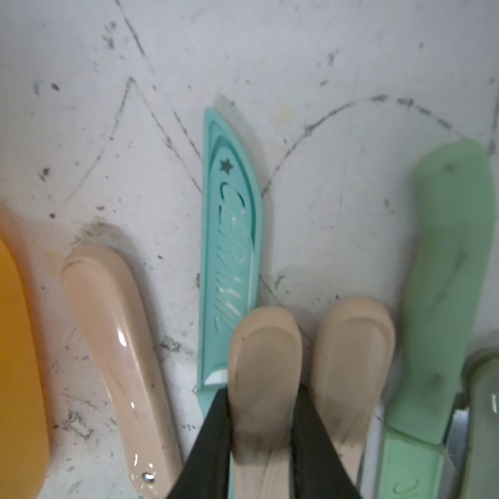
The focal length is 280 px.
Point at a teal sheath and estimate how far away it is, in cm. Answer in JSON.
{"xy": [230, 241], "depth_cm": 8.7}
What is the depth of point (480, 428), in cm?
8.8
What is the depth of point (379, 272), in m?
0.09
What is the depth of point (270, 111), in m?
0.08
